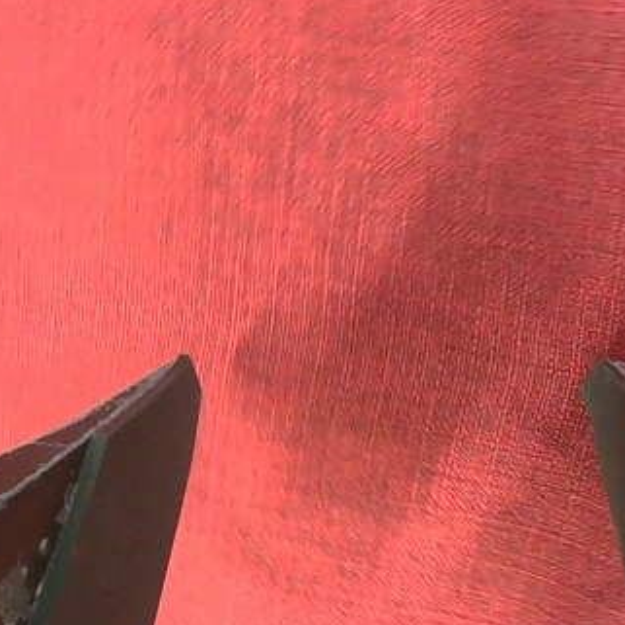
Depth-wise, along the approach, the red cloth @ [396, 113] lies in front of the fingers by 1.7 inches.
